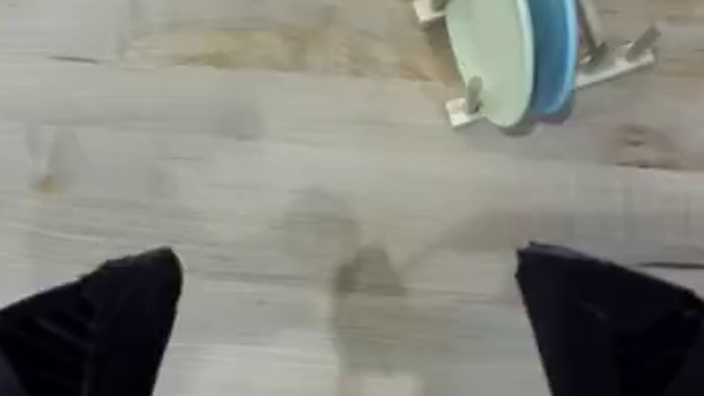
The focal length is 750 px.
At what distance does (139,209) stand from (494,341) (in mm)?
240

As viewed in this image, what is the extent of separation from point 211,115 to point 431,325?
0.638 ft

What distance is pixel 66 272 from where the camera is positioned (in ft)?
1.58

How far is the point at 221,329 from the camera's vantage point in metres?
0.47

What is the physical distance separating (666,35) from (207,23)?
291 millimetres

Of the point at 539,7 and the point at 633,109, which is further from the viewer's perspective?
the point at 633,109

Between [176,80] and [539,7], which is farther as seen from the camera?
[176,80]

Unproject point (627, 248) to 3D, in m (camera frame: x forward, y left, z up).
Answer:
(0.457, -0.168, -0.031)

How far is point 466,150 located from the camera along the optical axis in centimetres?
47.0

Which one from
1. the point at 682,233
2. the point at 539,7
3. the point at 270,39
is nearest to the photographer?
the point at 539,7

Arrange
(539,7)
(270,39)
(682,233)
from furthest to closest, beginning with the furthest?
(270,39) > (682,233) > (539,7)

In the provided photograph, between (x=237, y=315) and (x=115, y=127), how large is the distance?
0.15 meters

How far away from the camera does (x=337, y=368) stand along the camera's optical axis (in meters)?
0.46

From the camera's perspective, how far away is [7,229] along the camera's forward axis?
48.6 centimetres

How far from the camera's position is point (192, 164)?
48.2cm

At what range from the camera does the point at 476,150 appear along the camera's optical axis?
1.540 ft

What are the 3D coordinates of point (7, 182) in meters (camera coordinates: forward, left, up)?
(0.489, 0.227, 0.010)

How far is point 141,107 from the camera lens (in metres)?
0.49

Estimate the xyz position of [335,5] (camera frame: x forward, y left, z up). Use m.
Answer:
(0.484, 0.011, 0.125)

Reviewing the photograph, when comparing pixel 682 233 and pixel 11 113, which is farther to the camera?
pixel 11 113

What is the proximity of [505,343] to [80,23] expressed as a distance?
34.5 centimetres

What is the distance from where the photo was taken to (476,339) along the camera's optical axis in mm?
458

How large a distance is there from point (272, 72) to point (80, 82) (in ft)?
0.42
